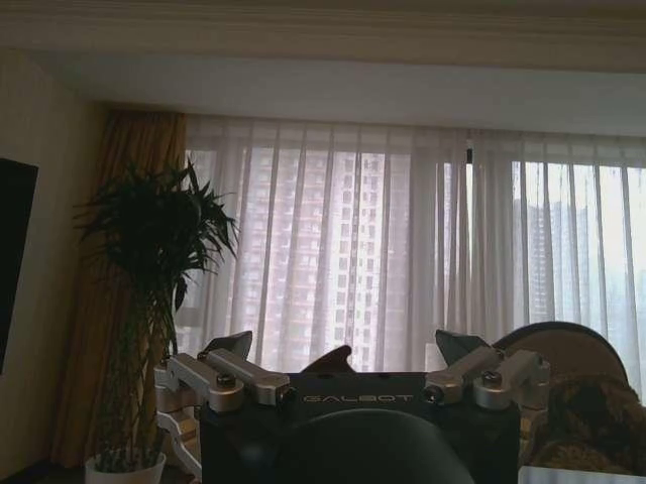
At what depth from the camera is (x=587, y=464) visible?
1.422 metres

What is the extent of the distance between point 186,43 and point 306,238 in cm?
131.2

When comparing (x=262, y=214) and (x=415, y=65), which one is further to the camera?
(x=262, y=214)

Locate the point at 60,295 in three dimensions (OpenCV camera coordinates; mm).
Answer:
(-1601, 294, 2372)

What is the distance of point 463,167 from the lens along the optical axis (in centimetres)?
274.9

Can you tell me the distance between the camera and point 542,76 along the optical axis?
1917 millimetres

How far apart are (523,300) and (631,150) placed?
133.8 cm

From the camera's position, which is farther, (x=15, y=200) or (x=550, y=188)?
(x=550, y=188)

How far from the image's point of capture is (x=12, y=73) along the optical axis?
1954 millimetres

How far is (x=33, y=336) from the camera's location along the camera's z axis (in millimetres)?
2191

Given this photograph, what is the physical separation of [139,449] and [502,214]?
8.812 ft

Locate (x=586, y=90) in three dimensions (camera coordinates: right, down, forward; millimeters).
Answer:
(1332, -803, 2021)

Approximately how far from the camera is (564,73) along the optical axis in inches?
74.20

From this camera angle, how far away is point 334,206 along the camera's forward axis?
2.698 metres

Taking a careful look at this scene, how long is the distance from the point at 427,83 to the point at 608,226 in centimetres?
166.8

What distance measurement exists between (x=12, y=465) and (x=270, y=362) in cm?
144.7

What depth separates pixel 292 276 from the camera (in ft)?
8.595

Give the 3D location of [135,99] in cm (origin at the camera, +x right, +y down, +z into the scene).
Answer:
(-119.0, -92.5, 246.9)

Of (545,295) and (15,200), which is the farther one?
(545,295)

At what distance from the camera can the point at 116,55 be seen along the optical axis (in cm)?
196.8

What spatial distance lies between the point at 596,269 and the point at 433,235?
1.097 m
